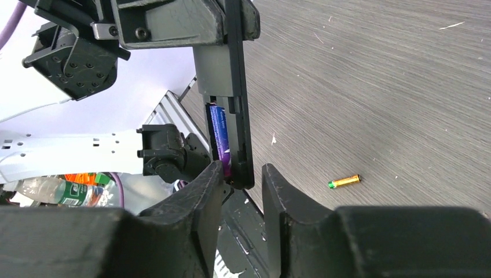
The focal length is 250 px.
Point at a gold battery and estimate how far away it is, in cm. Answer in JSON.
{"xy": [353, 179], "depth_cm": 33.3}
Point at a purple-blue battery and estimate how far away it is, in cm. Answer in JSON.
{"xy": [217, 111], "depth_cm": 14.3}
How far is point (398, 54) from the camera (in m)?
0.357
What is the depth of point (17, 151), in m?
0.340
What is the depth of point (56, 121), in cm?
61.8
